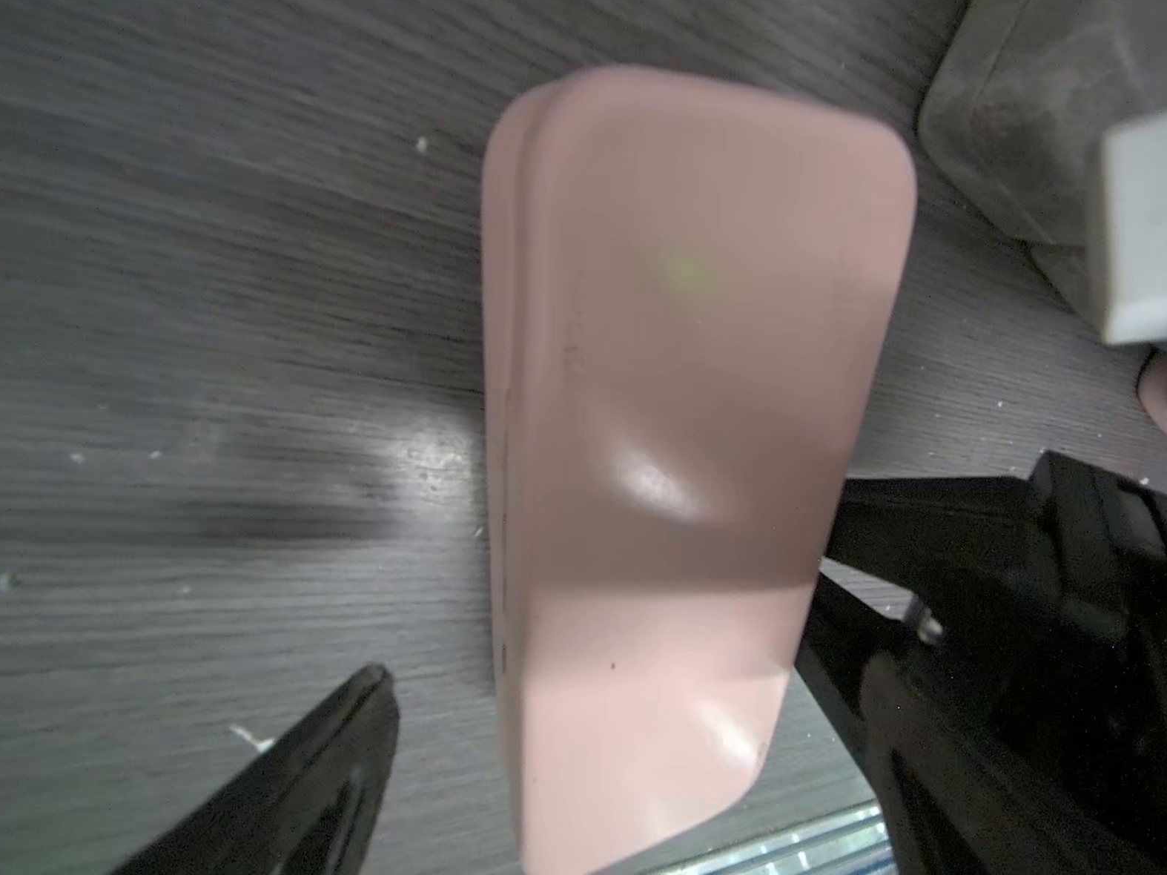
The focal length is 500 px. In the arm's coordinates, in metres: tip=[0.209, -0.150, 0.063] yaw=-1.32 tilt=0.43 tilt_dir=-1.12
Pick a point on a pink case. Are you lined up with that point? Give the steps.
Pink case: pixel (696, 215)
Where the gripper would land: (622, 695)
Gap right in the image ~ 0.011 m
Gap up in the image ~ 0.081 m
Image right, in the arm's axes = (cos(yaw), sin(yaw)) = (cos(-1.32), sin(-1.32)) = (0.248, -0.969)
Image up, in the arm's axes = (-sin(yaw), cos(yaw)) = (0.969, 0.248)
Move = gap right * image right + gap up * image up = 0.011 * (0.248, -0.969) + 0.081 * (0.969, 0.248) = (0.081, 0.009) m
Goal = tip + move = (0.209, -0.150) + (0.081, 0.009) = (0.290, -0.141) m
Distance to move = sqrt(0.081**2 + 0.009**2) = 0.081 m
Lined up (within 0.02 m)? 0.081 >= 0.02, so no
